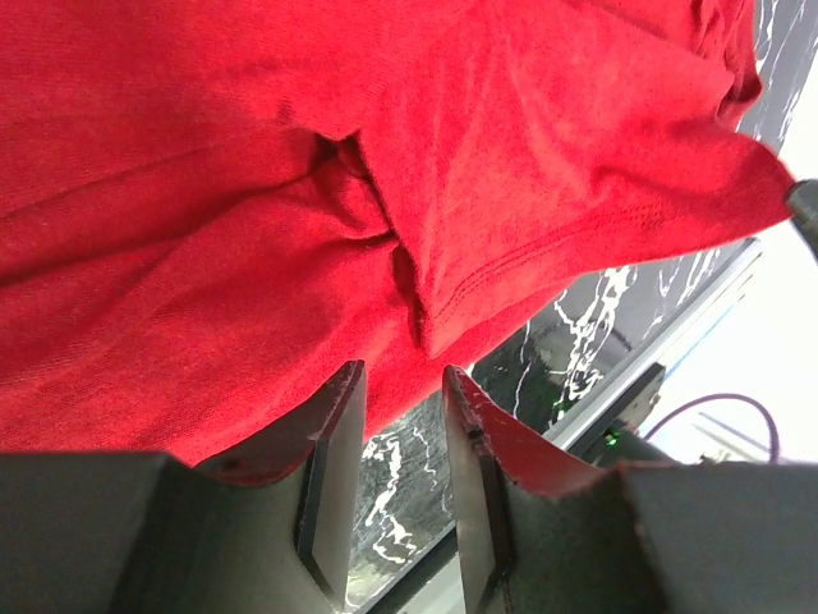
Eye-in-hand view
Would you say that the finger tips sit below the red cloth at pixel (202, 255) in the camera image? Yes.
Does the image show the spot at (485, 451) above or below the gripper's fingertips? Below.
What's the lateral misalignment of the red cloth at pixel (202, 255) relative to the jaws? 0.047 metres to the left.
